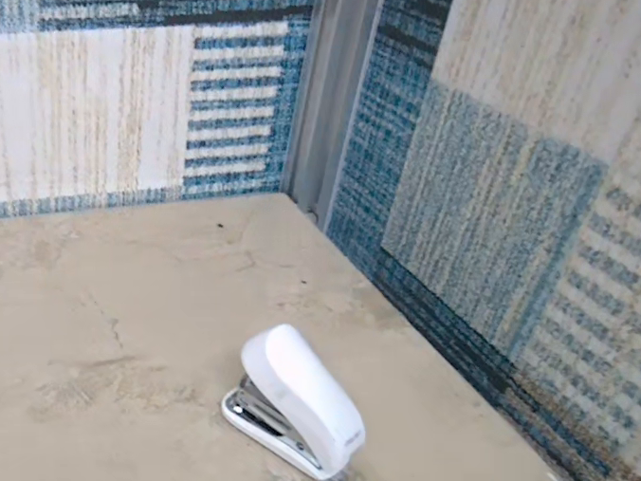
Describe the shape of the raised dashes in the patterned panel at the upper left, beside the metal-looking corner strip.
Horizontal stripes

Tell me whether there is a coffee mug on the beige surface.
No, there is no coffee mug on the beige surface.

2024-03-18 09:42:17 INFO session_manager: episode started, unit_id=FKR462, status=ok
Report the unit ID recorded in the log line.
The unit ID in the log line is FKR462.

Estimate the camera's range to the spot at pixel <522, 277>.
408 mm.

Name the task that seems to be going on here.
Possibly reaching for a stapler

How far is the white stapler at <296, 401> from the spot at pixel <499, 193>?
197 mm.

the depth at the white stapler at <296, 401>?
272 mm.

